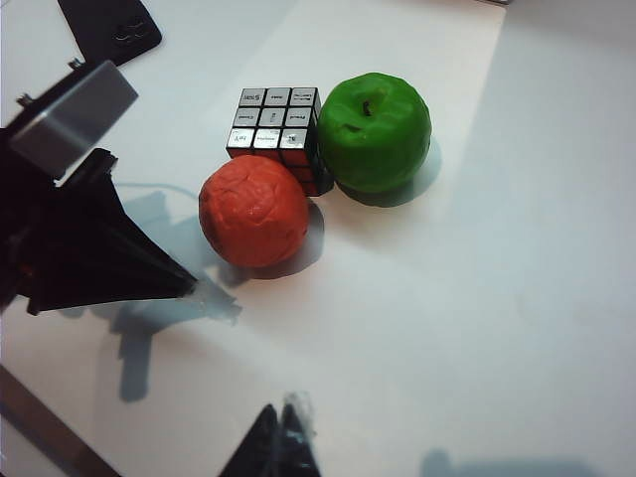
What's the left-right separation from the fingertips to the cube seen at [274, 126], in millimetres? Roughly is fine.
30 mm left

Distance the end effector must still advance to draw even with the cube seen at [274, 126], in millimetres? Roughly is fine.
243 mm

